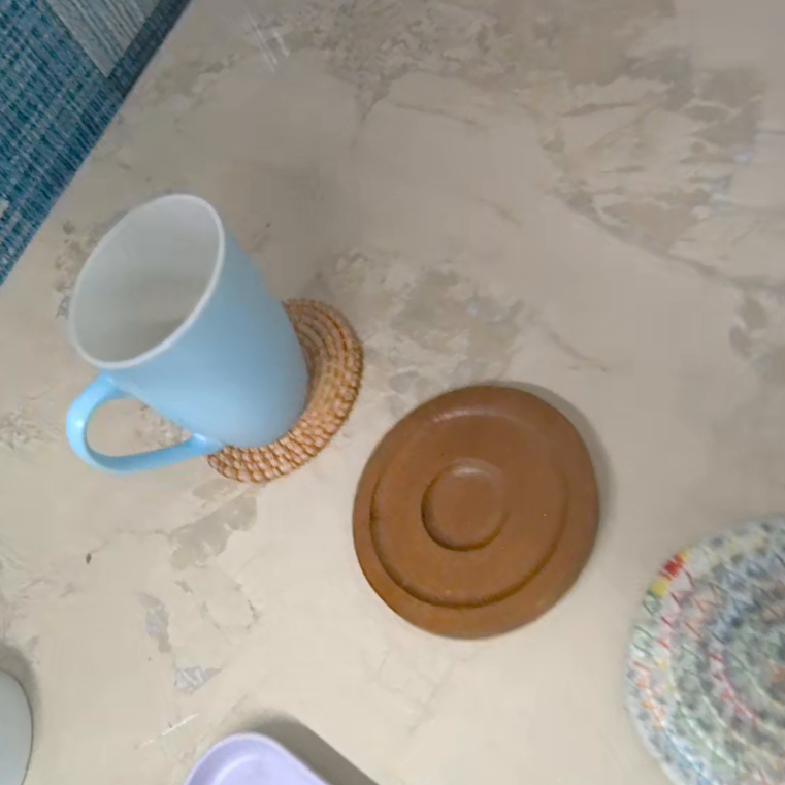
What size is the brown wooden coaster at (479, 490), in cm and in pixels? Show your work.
Actual size ≈ 10.9 cm
Edge pixels: (387, 602), (568, 421)
Size in pixels = √((568 - 387)² + (602 - 421)²) = 256 px
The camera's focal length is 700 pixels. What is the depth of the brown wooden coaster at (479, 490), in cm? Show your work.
Depth = focal length × actual size / size in pixels = 700 × 10.9 / 256 = 29.8 cm
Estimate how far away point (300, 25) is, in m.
0.518
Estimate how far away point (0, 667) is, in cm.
41.9
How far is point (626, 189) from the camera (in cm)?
34.5
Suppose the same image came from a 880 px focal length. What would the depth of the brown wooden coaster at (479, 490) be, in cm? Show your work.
Depth = focal length × actual size / size in pixels = 880 × 10.9 / 256 = 37.5 cm
